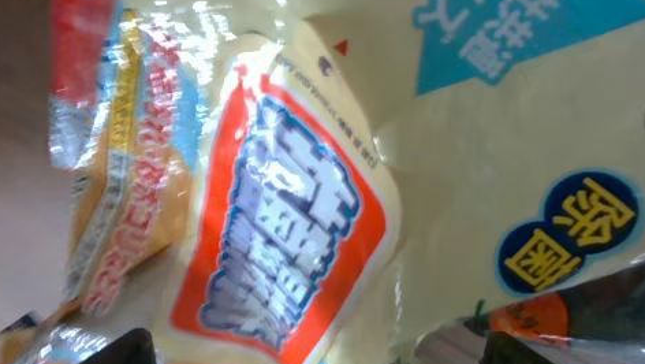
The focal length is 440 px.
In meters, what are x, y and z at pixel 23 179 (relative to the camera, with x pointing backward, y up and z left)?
(-0.259, 0.001, 0.177)

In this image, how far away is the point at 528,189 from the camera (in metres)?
0.060

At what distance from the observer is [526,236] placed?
0.062 m

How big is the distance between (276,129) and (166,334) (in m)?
0.072

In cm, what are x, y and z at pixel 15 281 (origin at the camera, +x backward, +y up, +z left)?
(-30.9, -7.1, 21.9)

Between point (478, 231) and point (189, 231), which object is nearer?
point (478, 231)

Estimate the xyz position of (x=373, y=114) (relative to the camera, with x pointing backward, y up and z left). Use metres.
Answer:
(-0.066, 0.010, -0.008)

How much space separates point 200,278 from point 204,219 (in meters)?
0.020

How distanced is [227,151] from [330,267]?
0.032 metres

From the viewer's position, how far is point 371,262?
7.6cm

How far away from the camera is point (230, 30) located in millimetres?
77

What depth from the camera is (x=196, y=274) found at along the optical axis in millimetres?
121

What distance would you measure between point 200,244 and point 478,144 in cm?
8.3

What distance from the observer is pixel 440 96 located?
0.203 feet

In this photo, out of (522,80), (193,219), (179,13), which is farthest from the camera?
(193,219)

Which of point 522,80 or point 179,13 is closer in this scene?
point 522,80

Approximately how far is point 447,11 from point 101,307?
0.107m

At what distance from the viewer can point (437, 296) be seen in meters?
0.068

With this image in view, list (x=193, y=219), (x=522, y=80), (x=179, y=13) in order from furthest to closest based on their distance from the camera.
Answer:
1. (x=193, y=219)
2. (x=179, y=13)
3. (x=522, y=80)

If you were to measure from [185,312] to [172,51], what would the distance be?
0.227ft

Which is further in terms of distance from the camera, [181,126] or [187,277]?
[187,277]

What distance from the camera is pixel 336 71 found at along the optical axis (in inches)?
2.58

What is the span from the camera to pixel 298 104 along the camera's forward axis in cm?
7.2
